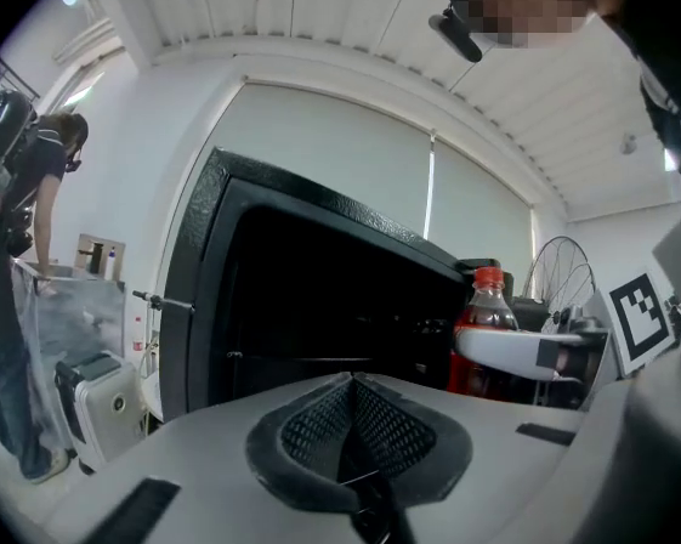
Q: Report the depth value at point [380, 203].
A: Somewhere near 1.26 m.
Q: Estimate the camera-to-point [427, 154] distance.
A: It's roughly 1.40 m from the lens.
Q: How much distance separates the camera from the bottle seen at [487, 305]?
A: It's roughly 0.13 m from the lens.
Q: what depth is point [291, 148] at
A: Maybe 1.16 m.
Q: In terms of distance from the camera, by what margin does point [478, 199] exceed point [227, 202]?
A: I'd say 1.38 m.
